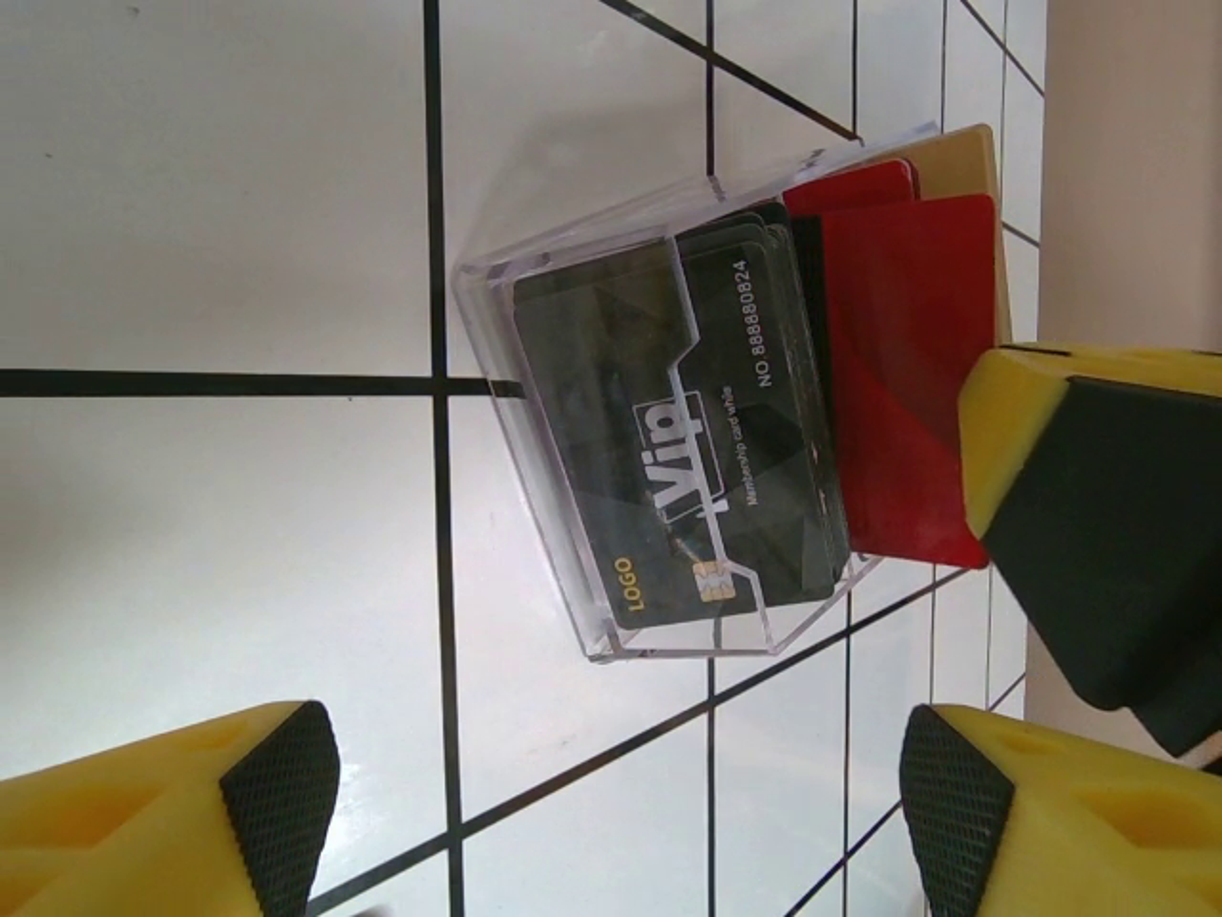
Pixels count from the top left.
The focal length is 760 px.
- In the image, should the dark plastic card at 684,553 move up or down to reach the red card at 909,268?
- up
- From the camera's view, to reach the red card at 909,268, which way must the dark plastic card at 684,553 travel horizontally?
- right
- Would a finger opening of 0.04 m be too small for the dark plastic card at 684,553? True or false?
- true
